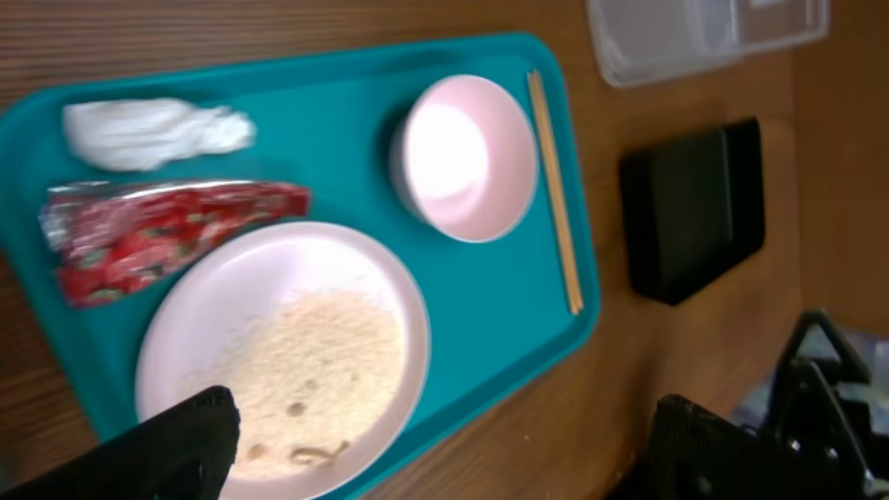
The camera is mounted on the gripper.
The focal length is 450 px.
Input: teleop here, will the white tissue fit between the pads at 2 cm open?
Options: Yes | No
Output: No
Input: Seen from the camera, which is farther off, the red wrapper or the pale pink bowl?
Options: the red wrapper | the pale pink bowl
Output: the pale pink bowl
Input: Tell me the distance between the pale pink bowl at [464, 146] and the white tissue at [128, 134].
Options: 4.8 cm | 22.1 cm | 2.2 cm | 10.3 cm
Output: 22.1 cm
Input: How far off is the white tissue from whoever took this picture?
Options: 22.6 cm | 46.6 cm | 15.7 cm | 32.4 cm
Output: 22.6 cm
